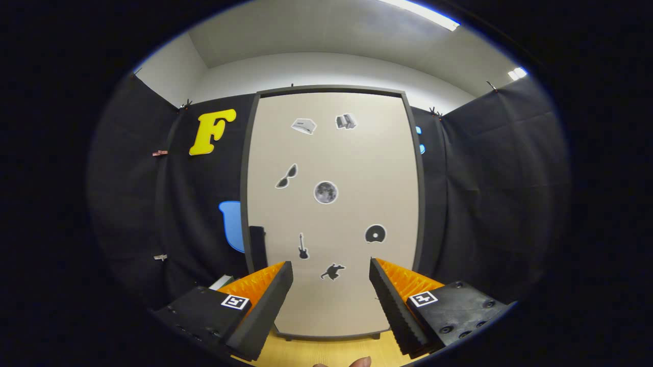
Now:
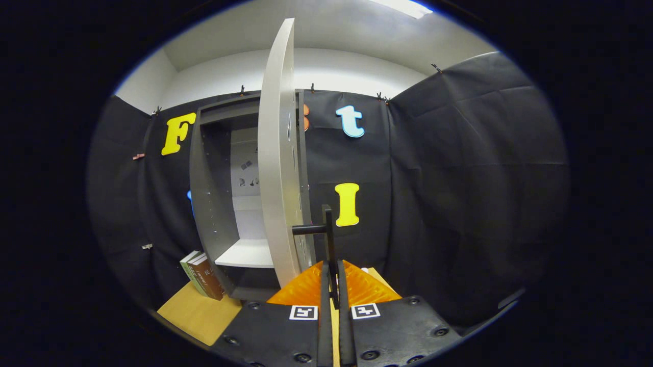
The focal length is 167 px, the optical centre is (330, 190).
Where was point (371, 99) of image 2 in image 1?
[425, 113]
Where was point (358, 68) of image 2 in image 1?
[408, 81]
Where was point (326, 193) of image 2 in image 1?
hidden
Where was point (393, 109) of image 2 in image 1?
[448, 126]
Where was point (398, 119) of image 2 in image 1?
[453, 136]
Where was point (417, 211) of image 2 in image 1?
[471, 233]
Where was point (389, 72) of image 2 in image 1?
[436, 87]
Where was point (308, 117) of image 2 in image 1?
hidden
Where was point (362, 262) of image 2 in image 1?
hidden
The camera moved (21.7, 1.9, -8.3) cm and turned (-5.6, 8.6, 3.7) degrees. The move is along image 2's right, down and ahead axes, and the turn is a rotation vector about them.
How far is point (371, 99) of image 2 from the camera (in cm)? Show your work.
Same point in image 1: (425, 113)
Lens distortion: too large to triangulate
Depth ≈ 110.2 cm
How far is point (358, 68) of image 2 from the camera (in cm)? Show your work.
Same point in image 1: (408, 81)
Lens distortion: too large to triangulate
Depth ≈ 114.2 cm
